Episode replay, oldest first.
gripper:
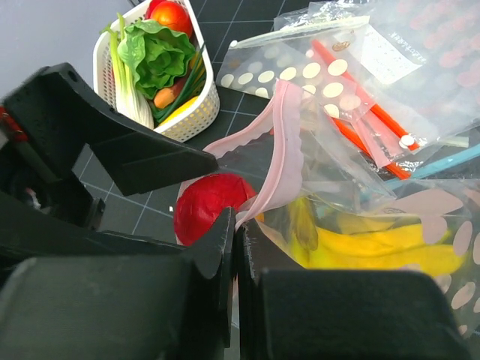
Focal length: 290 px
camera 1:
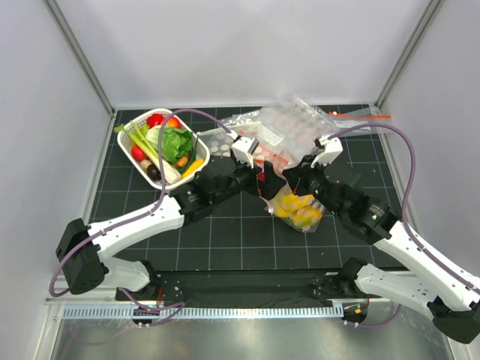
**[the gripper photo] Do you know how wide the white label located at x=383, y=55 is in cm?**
The breadth of the white label located at x=383, y=55 is about 5.4 centimetres.

